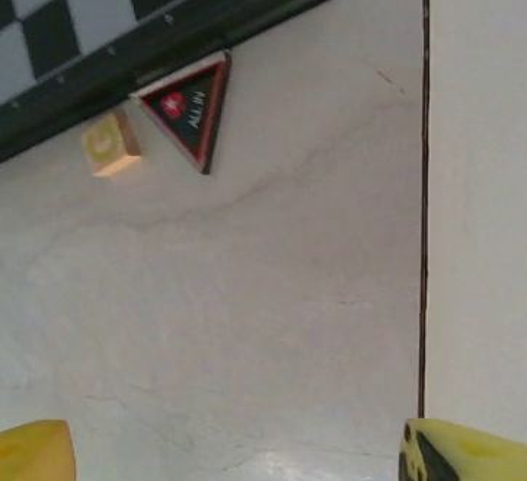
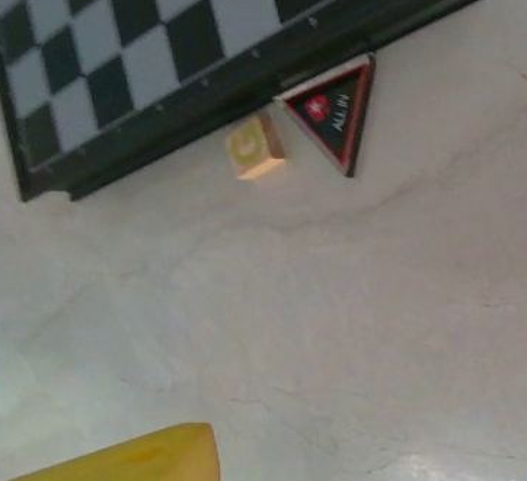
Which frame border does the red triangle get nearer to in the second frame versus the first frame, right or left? right
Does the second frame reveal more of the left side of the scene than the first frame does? yes
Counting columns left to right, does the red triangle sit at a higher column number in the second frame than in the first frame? yes
